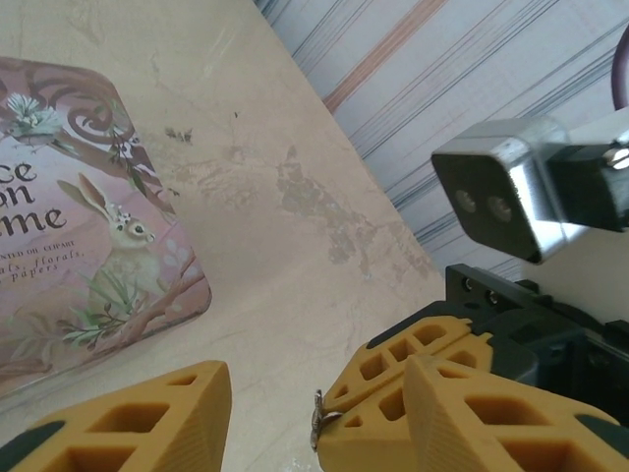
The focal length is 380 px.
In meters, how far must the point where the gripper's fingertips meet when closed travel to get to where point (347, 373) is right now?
0.052

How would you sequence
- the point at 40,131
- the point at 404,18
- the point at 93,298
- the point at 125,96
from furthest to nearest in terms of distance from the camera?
the point at 404,18 → the point at 125,96 → the point at 40,131 → the point at 93,298

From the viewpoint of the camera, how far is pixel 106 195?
21.6 centimetres

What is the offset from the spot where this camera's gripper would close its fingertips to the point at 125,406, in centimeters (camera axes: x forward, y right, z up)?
(-2.3, -3.5, 0.2)

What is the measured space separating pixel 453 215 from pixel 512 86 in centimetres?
21.7

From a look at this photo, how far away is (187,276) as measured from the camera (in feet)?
0.736

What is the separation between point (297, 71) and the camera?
64.2 cm

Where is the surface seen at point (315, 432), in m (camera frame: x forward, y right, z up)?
(0.123, 0.002, -0.064)

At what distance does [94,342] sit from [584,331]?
19.5cm

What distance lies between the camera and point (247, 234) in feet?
1.283

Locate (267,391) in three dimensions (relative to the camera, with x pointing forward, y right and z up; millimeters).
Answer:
(319, -36, -132)

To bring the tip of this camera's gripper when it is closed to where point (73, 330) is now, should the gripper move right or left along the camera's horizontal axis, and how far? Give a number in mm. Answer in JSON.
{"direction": "left", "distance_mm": 109}

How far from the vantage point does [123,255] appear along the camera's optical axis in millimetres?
206

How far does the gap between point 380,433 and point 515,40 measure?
0.604 m

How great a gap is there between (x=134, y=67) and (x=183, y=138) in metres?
0.092

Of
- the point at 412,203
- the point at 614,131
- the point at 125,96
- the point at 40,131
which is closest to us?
the point at 614,131

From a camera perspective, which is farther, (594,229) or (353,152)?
(353,152)

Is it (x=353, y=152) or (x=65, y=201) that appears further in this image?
(x=353, y=152)

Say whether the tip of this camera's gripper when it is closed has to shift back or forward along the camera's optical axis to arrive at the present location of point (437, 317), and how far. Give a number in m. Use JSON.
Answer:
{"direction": "forward", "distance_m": 0.054}

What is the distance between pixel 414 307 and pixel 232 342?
0.294 meters

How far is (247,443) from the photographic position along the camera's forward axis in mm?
287

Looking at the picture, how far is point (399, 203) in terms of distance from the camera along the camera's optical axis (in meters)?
0.700

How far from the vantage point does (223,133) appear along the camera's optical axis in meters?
0.442

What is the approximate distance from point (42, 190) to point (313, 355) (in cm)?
26.5

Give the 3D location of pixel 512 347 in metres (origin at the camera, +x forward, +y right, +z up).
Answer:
(0.116, 0.062, -0.035)

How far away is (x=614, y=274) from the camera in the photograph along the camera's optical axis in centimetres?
11.9

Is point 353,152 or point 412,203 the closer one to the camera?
point 353,152
